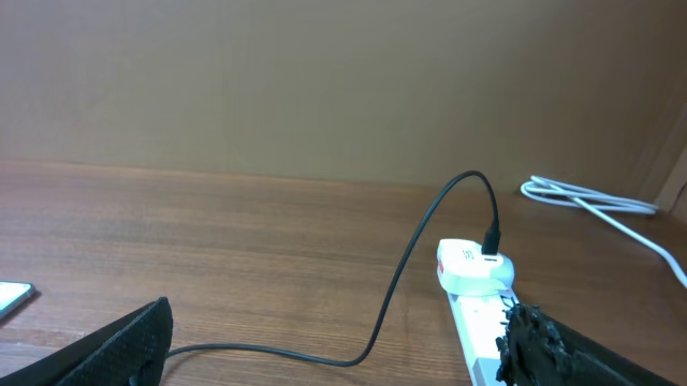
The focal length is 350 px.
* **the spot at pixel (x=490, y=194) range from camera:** 592 millimeters.
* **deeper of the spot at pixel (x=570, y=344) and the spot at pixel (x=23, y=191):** The spot at pixel (x=23, y=191).
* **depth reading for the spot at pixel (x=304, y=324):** 326 millimeters.
